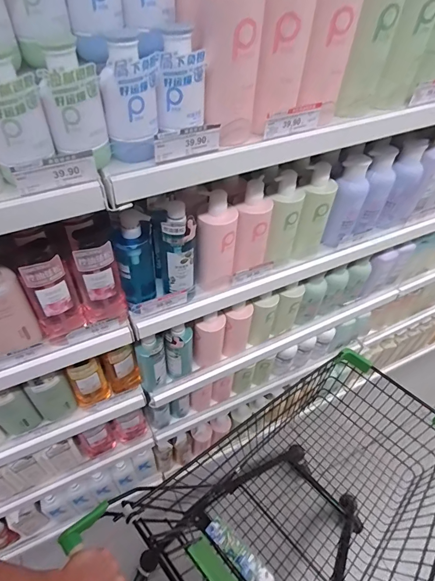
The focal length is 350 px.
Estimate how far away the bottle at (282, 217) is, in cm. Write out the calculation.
Edges: (294, 170), (273, 264)
Real span ≈ 20.1 cm
Apparent span = √((294 - 273)² + (264 - 170)²) = 96 px
Distance = focal length · real span / apparent span = 350 · 20.1 / 96 = 73.3 cm
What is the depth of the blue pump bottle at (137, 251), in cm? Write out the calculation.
Edges: (127, 209), (139, 304)
Real span ≈ 18.0 cm
Apparent span = √((139 - 127)² + (304 - 209)²) = 96 px
Distance = focal length · real span / apparent span = 350 · 18.0 / 96 = 65.6 cm
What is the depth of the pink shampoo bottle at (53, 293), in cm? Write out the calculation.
Edges: (29, 241), (70, 332)
Real span ≈ 17.2 cm
Apparent span = √((70 - 29)² + (332 - 241)²) = 100 px
Distance = focal length · real span / apparent span = 350 · 17.2 / 100 = 60.2 cm
